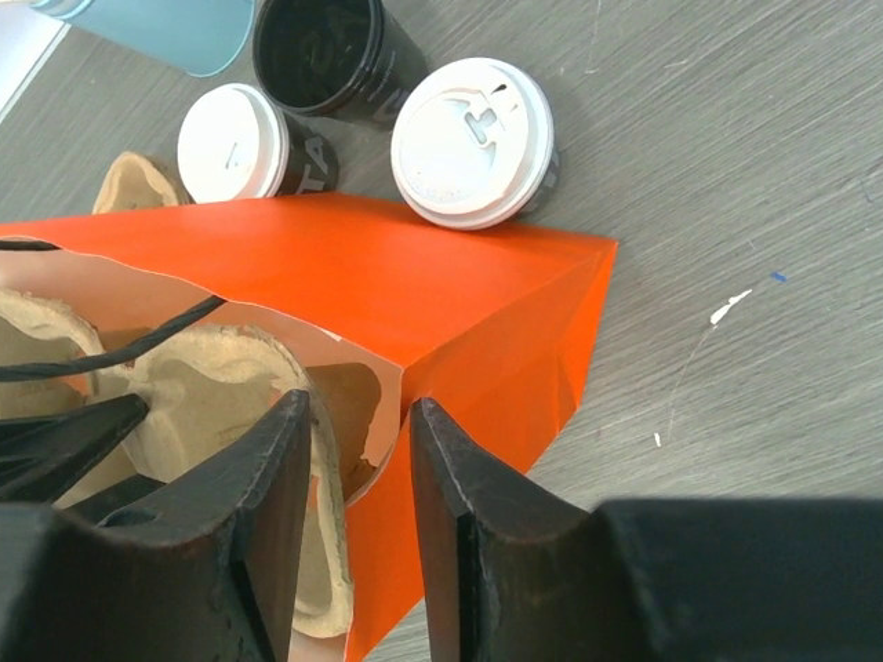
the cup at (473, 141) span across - 8.8 cm
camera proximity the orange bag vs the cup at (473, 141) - The orange bag
